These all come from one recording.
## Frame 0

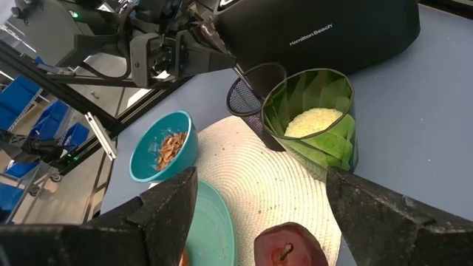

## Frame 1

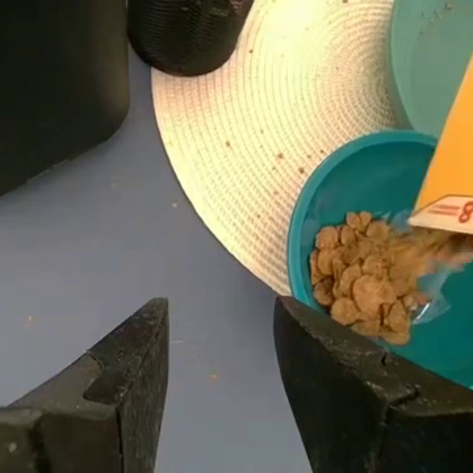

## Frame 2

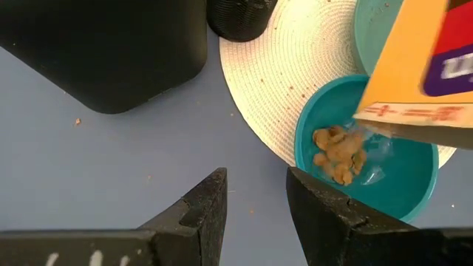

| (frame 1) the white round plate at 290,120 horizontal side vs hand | right |
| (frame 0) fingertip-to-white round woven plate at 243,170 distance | 27 cm |
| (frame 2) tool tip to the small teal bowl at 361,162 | 20 cm |
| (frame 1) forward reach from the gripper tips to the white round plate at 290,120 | 23 cm |
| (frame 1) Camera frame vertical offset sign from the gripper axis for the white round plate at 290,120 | up |
